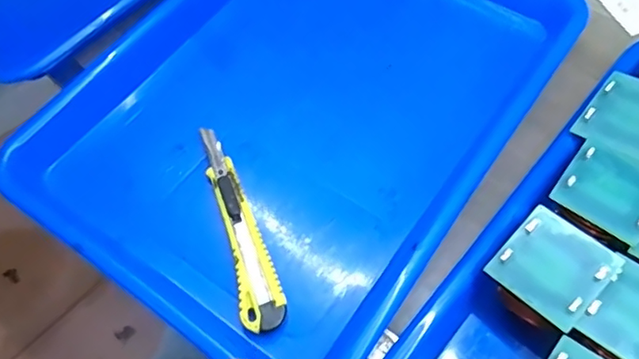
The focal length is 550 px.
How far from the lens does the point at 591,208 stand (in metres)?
0.283

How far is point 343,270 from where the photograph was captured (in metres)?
0.318

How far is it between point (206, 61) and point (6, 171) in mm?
152

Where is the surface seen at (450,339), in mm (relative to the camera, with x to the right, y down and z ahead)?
(69, 85, 293)

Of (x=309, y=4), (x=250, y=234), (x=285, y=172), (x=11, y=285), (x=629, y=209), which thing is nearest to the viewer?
(x=629, y=209)

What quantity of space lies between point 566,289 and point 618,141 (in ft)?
0.308

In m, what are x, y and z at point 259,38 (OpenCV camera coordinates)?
(-0.045, -0.107, 0.418)

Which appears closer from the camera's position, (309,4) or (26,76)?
(26,76)

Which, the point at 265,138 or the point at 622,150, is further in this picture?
the point at 265,138

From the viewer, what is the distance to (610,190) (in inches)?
11.20

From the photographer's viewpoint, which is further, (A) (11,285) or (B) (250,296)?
(A) (11,285)

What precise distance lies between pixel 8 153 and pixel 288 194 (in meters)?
0.170

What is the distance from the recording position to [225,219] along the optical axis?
327 millimetres

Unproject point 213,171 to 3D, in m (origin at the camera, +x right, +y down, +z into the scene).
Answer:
(-0.066, -0.005, 0.344)

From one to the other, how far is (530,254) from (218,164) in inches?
7.43

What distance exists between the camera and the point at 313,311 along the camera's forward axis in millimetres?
304

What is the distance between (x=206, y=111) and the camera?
1.262 feet

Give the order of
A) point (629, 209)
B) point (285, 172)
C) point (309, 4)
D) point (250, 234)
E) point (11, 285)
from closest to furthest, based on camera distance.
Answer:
point (629, 209) → point (250, 234) → point (285, 172) → point (309, 4) → point (11, 285)

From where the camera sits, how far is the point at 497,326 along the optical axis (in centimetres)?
29.7

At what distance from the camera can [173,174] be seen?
1.153 feet

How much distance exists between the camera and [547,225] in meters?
0.274

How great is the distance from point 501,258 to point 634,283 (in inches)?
2.41

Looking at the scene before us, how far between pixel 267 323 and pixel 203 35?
225 millimetres
